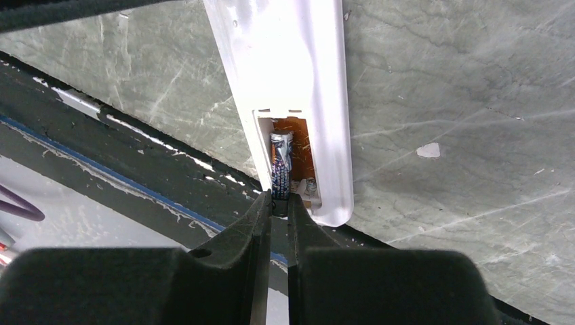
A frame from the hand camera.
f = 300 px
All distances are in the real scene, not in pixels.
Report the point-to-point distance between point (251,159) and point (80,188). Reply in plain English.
18.8 cm or so.

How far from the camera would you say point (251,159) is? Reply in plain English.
Roughly 17.3 cm.

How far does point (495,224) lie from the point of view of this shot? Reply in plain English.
Approximately 14.7 cm.

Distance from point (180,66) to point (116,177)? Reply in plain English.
Straight line: 13.0 cm.

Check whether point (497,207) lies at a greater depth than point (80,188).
no

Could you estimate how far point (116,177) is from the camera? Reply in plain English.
Estimated at 22.9 cm.

